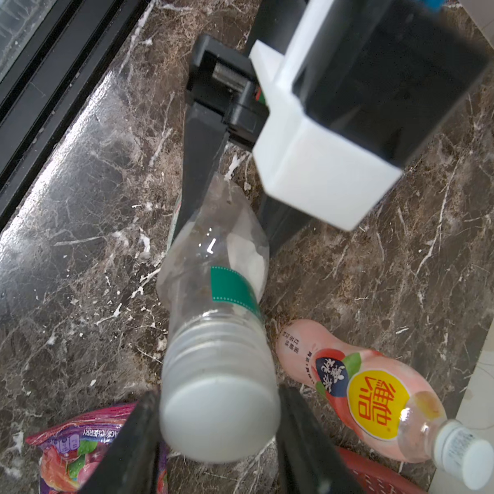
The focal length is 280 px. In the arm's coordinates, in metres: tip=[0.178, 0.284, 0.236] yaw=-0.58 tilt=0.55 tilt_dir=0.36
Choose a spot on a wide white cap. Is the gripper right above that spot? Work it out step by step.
Wide white cap: at (219, 422)
Where the gripper would land: (222, 403)
Gap right in the picture: about -0.006 m
Gap up in the picture: about 0.001 m
Picture right, in the arm's axes = (cos(yaw), sin(yaw)) = (cos(-0.58), sin(-0.58)) = (0.836, -0.548)
Picture up, in the arm's axes = (-sin(yaw), cos(yaw)) = (0.548, 0.836)
Move = gap right * picture right + gap up * picture up = -0.006 * (0.836, -0.548) + 0.001 * (0.548, 0.836) = (-0.004, 0.004) m
Target = tip + move = (0.178, 0.284) + (-0.004, 0.004) = (0.174, 0.288) m
Distance to move = sqrt((-0.004)^2 + 0.004^2) = 0.006 m
Lined up (within 0.02 m)? 0.006 < 0.02, so yes
